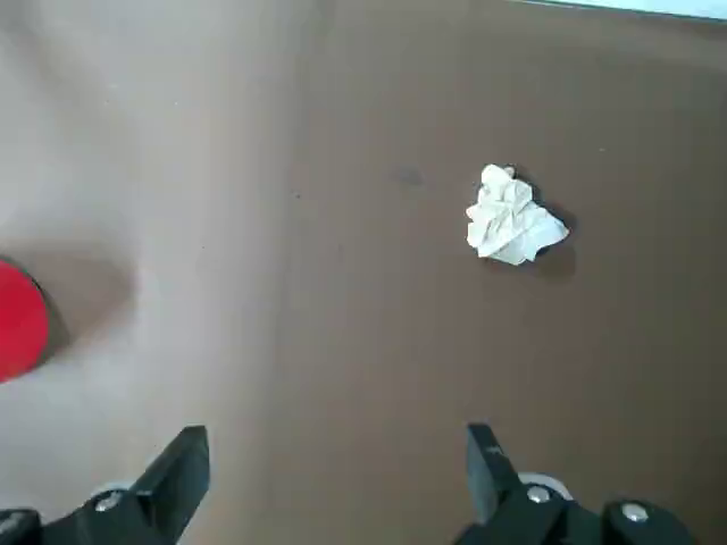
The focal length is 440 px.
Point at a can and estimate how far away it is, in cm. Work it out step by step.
Position in the image: (17, 328)
Opposite edges: (25, 273), (25, 372)
Apparent span = 372 - 273 = 99 px
Actual span ≈ 14.1 cm
Distance from the camera = focal length × actual span / apparent span = 440 × 14.1 / 99 = 62.7 cm
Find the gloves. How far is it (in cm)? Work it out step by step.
Position in the image: (510, 218)
Opposite edges: (478, 191), (536, 256)
Apparent span = √((536 - 478)² + (256 - 191)²) = 87 px
Actual span ≈ 12.3 cm
Distance from the camera = focal length × actual span / apparent span = 440 × 12.3 / 87 = 62.2 cm
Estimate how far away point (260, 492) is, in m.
0.665
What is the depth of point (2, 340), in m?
0.551
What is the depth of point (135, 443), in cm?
65.4
